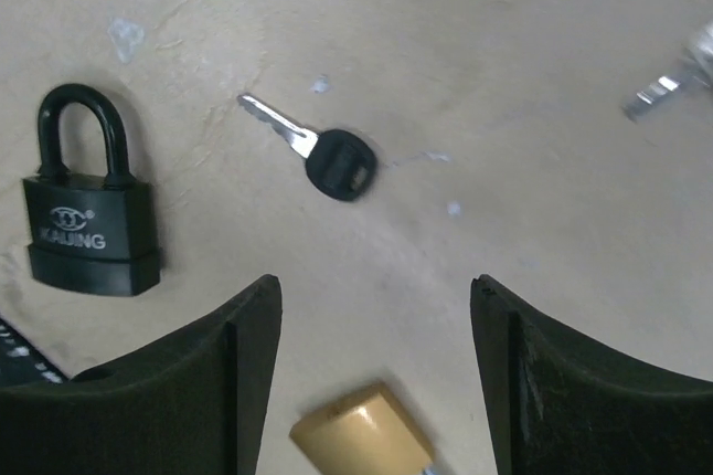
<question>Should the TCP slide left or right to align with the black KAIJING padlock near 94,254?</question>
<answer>left</answer>
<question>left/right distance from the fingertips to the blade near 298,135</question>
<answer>left: 32 mm</answer>
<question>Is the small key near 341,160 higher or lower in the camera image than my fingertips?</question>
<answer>higher</answer>
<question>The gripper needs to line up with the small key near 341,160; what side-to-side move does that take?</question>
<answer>left: 14 mm</answer>
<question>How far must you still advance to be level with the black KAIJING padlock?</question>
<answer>39 mm</answer>
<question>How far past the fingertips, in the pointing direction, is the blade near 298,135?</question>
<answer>71 mm</answer>
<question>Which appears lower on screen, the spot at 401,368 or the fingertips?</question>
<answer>the spot at 401,368</answer>
